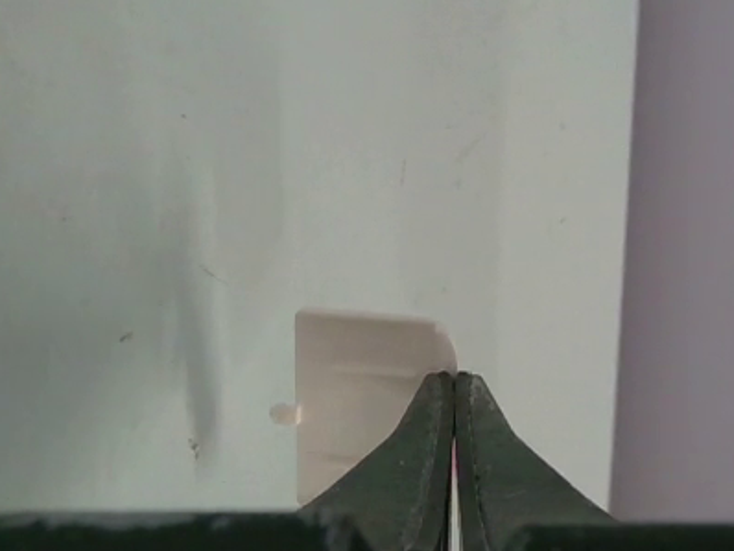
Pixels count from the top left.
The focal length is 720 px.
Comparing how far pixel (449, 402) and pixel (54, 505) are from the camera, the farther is pixel (54, 505).
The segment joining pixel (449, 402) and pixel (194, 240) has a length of 7.7 cm.
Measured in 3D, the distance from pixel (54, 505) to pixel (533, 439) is 26.0 cm.
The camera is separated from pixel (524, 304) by 33.6 cm.
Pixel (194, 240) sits 17.1 cm from the camera.
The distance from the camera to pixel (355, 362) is 15.8 cm.
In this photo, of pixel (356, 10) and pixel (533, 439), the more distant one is pixel (533, 439).
